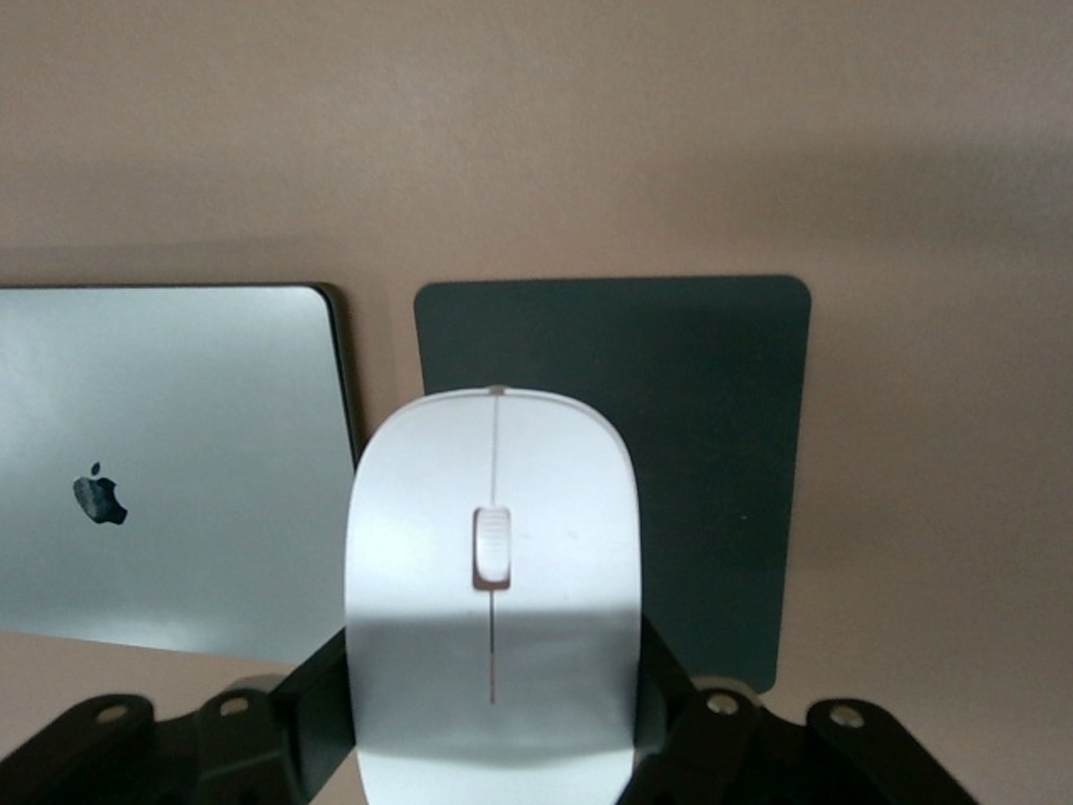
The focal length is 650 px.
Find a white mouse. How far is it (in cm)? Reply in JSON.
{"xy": [493, 544], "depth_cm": 11.8}
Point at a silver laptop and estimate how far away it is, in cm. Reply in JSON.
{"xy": [176, 453], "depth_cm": 32.1}
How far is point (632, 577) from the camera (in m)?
0.121
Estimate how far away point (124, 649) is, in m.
0.393
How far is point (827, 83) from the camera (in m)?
0.225
